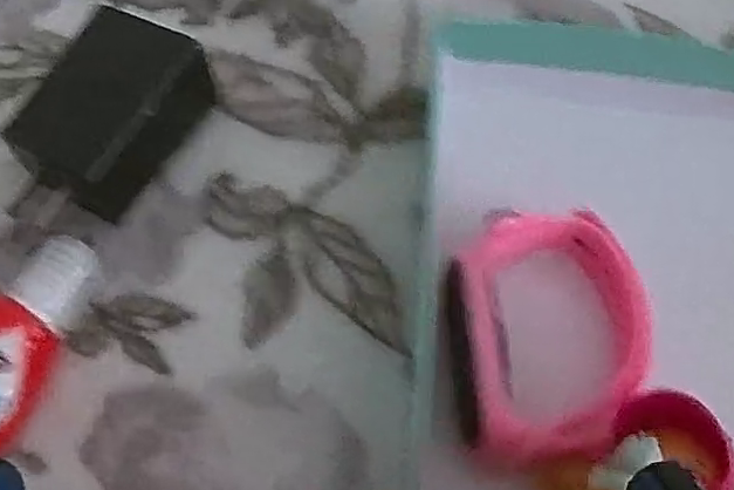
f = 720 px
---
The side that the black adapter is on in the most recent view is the left.
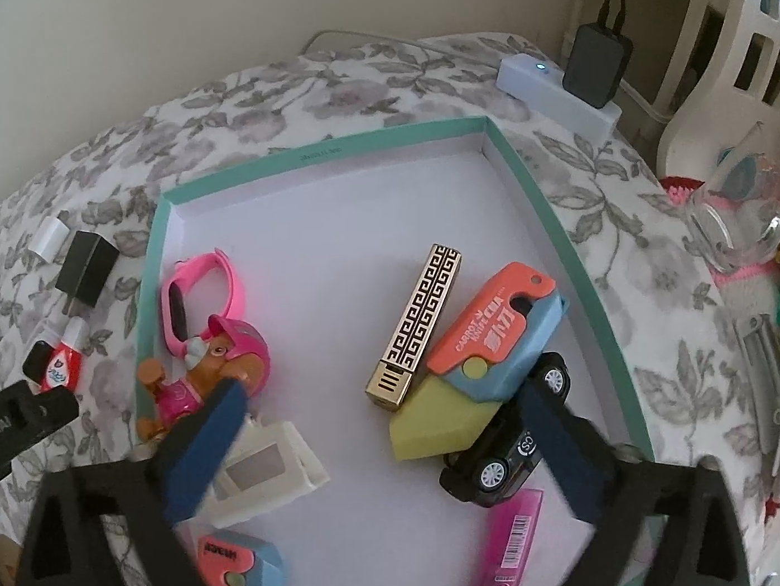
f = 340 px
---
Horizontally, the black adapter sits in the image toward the right.
